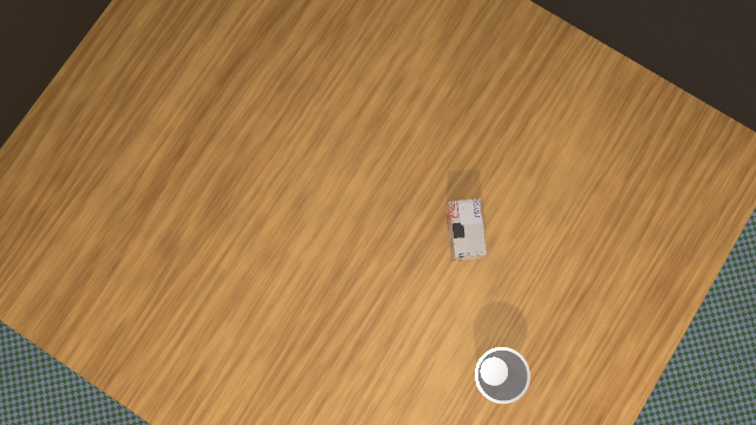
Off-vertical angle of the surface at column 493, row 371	90 degrees
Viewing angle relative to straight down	9 degrees
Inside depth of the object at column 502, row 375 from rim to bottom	7 cm
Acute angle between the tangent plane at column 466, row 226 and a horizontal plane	0 degrees
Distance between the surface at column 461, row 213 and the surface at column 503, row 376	24 cm
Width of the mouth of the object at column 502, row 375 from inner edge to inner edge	6 cm
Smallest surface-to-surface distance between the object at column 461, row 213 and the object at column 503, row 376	13 cm
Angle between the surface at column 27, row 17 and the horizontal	90 degrees
